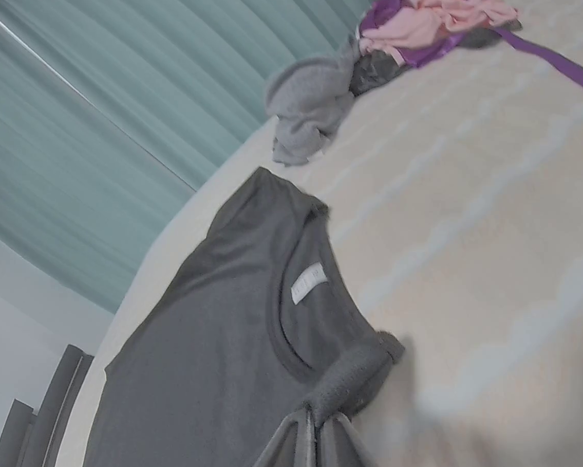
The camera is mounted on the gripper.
Operator: distance from camera to the surface at (377, 155)?
(A) 26.1 cm
(B) 50.5 cm
(C) 13.4 cm
Robot: (A)
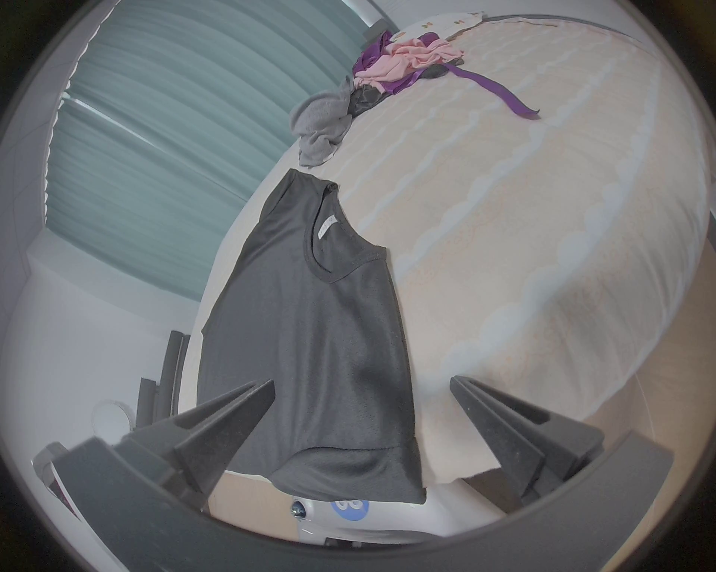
Operator: distance from camera to the surface at (444, 130)?
(A) 16.6 cm
(B) 30.0 cm
(C) 9.2 cm
(D) 5.1 cm
Robot: (A)
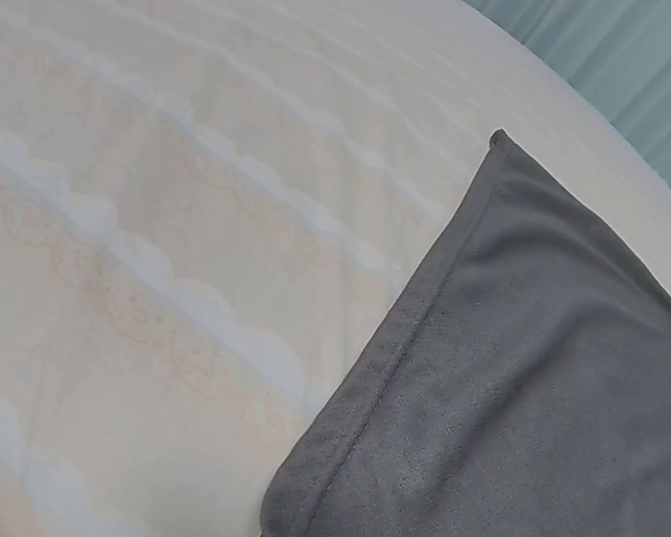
Operator: distance from camera to the surface at (294, 330)?
(A) 10.1 cm
(B) 15.1 cm
(C) 4.5 cm
(D) 6.7 cm
Robot: (B)
